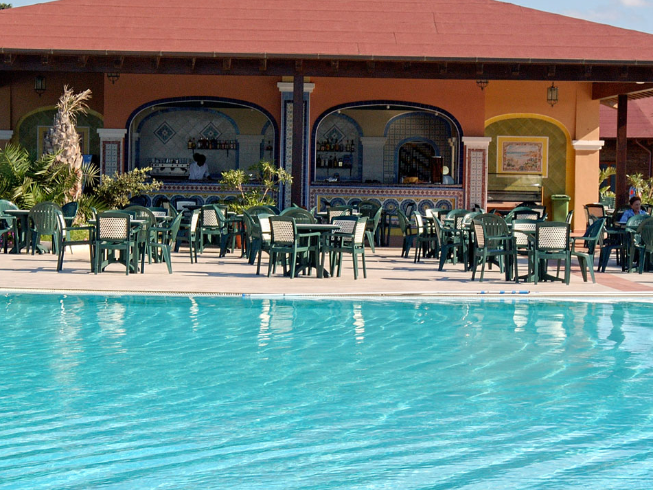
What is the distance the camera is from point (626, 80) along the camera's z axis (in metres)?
18.5

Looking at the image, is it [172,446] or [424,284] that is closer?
[172,446]

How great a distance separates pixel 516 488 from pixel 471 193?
54.5ft

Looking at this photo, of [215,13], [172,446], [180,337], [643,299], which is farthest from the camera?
[215,13]

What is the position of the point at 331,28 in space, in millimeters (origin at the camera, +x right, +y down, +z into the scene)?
(92, -4165, 19320)

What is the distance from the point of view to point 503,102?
22487 millimetres

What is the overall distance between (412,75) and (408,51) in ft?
2.29

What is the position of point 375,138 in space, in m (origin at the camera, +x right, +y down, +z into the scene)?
(1.11, -2.43, 22.90)

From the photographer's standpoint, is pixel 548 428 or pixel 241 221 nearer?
pixel 548 428

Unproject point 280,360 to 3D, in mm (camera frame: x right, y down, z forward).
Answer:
(-374, 938, 8188)

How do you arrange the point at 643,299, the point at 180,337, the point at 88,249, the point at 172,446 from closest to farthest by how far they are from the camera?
the point at 172,446
the point at 180,337
the point at 643,299
the point at 88,249

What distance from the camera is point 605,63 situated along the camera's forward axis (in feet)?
58.8

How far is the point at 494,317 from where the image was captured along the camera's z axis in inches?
425

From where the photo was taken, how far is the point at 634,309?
1152 centimetres

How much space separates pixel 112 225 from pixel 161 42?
6.01 m

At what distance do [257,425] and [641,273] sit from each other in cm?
996

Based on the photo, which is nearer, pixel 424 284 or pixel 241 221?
pixel 424 284

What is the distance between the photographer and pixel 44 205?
15148mm

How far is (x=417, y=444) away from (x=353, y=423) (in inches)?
22.4

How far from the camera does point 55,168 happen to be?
667 inches

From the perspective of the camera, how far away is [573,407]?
675 centimetres

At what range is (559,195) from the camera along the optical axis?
74.1 feet

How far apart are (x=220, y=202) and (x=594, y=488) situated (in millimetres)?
15760
